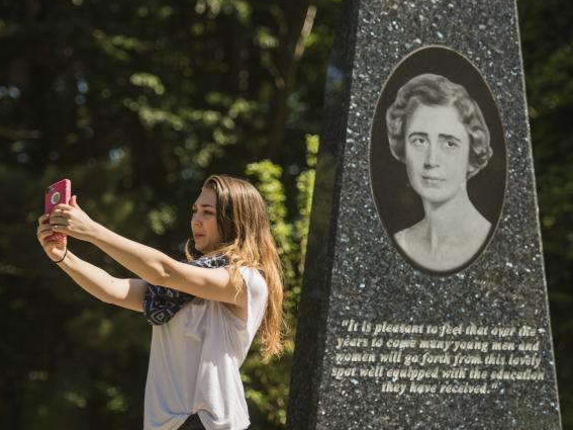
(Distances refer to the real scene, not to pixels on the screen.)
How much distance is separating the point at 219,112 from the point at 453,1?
13275mm

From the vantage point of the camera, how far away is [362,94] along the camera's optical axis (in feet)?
15.4

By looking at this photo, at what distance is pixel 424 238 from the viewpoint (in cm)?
470

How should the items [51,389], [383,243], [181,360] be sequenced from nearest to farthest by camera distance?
[181,360] → [383,243] → [51,389]

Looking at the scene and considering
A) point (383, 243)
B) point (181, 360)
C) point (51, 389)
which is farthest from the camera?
point (51, 389)

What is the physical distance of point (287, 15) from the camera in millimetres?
18564

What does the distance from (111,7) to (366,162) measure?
48.6 ft

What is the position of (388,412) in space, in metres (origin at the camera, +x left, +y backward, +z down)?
(-0.40, -4.48, 0.76)

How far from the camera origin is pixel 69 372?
652 inches

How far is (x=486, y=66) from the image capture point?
4918 mm

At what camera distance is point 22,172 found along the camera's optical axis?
16.2m

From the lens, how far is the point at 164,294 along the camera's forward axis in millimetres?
3630

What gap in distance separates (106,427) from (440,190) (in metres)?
13.2

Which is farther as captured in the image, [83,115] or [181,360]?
[83,115]

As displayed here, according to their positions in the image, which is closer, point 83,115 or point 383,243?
point 383,243

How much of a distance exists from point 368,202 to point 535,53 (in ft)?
31.0

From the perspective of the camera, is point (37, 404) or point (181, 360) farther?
point (37, 404)

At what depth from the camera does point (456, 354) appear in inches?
182

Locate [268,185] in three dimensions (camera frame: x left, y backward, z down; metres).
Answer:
(0.16, -10.30, -0.26)

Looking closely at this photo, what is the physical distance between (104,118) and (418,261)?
14.4 metres

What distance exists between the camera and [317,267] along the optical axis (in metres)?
4.65

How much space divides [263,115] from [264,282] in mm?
14269

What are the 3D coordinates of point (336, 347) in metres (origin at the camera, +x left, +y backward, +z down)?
(-0.19, -4.47, 0.51)
